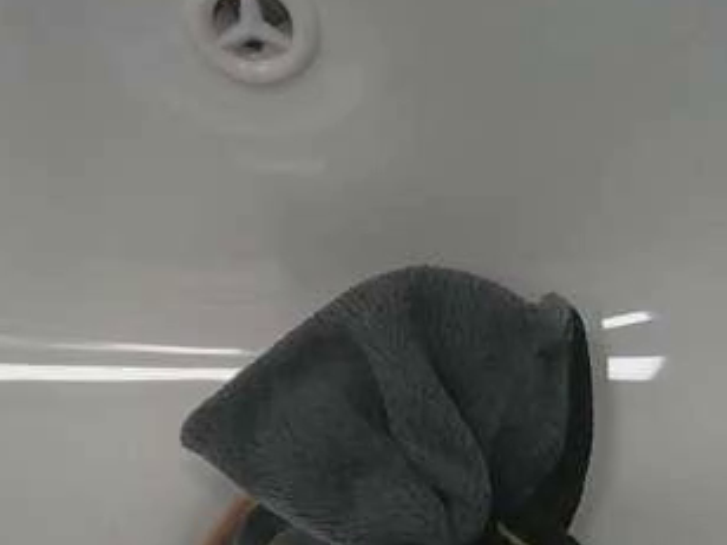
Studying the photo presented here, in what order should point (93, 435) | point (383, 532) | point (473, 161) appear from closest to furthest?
1. point (383, 532)
2. point (473, 161)
3. point (93, 435)

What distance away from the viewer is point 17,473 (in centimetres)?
24.2

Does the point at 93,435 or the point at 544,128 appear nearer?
the point at 544,128

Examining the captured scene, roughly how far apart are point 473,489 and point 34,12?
13.6 centimetres

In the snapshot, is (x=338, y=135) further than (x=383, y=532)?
Yes

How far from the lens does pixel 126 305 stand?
9.25 inches

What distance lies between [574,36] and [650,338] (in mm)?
71

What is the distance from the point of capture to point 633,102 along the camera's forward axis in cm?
19.3

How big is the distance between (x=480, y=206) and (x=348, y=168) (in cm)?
3.1

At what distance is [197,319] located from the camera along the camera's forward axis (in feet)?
0.77

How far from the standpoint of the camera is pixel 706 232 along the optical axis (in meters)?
0.20

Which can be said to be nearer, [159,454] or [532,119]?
[532,119]

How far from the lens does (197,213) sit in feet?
0.73

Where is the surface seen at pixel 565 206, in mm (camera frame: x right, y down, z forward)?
(45, -15, 207)

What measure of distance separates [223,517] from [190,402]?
0.03m

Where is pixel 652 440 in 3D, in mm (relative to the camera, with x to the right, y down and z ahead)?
(67, 39, 208)

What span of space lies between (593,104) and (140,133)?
10.0 centimetres

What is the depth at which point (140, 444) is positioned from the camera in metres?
0.24

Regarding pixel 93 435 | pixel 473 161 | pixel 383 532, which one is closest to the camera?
pixel 383 532

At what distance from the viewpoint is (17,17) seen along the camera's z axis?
0.20 m

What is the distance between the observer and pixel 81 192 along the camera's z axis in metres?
0.22

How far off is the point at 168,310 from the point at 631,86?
0.12 meters

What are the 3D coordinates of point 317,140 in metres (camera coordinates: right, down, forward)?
(-0.010, -0.029, 0.208)
